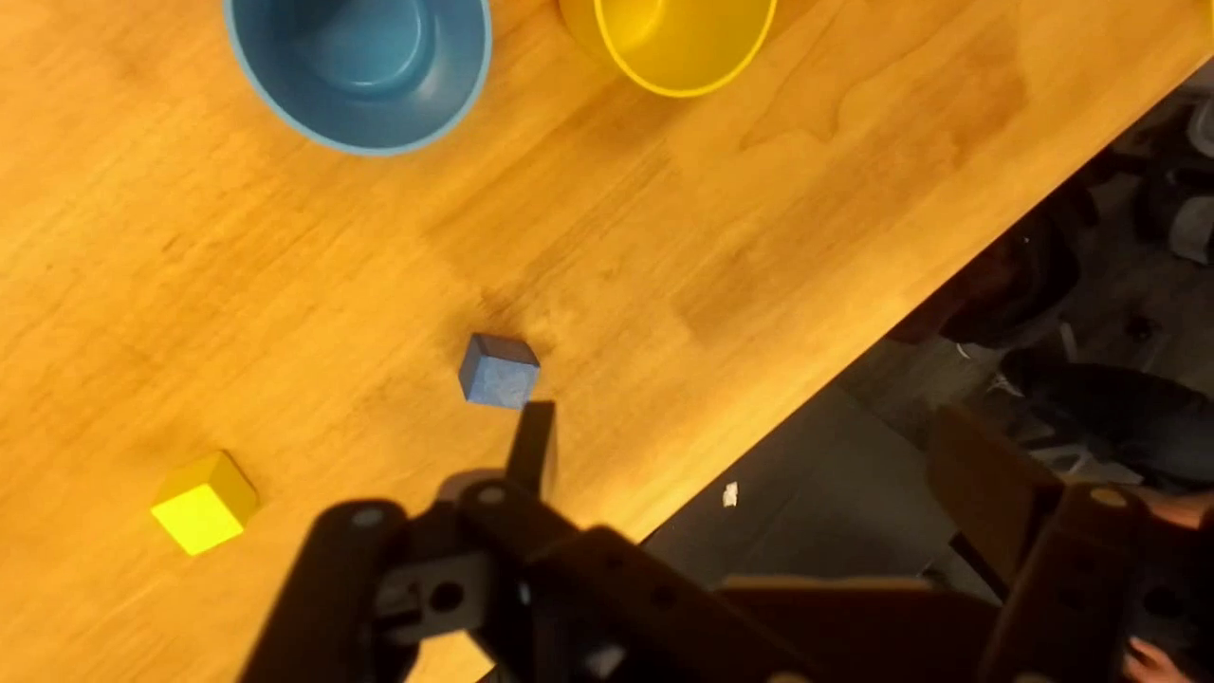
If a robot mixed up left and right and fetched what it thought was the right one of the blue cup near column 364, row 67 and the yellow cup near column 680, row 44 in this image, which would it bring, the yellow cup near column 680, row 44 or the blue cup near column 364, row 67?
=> The blue cup
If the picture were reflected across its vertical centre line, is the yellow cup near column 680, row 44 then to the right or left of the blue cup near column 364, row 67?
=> Left
